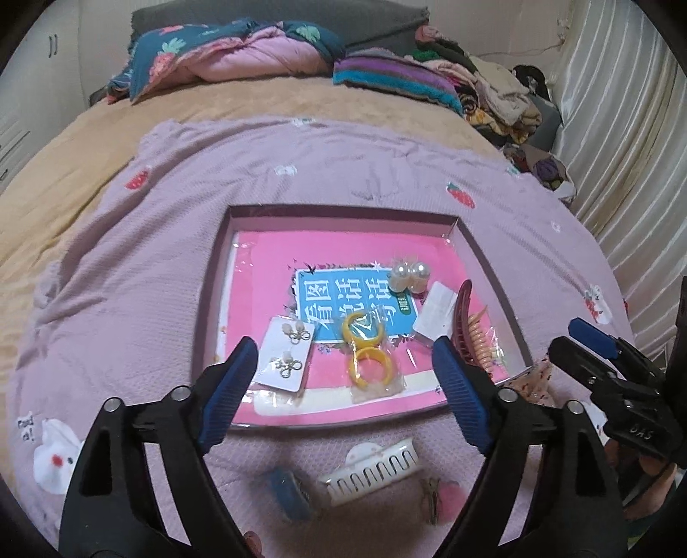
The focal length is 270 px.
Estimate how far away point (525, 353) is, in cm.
21.7
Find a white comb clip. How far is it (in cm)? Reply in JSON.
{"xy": [372, 468], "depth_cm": 14.4}
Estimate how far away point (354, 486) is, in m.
0.138
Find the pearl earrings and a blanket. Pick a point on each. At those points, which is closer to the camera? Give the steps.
Pearl earrings: at (408, 275), depth ~ 25.9 cm
Blanket: at (128, 265), depth ~ 23.0 cm
Comparison: 23.0 < 25.9
Answer: blanket
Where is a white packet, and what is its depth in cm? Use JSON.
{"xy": [436, 311], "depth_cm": 25.1}
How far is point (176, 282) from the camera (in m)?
0.234
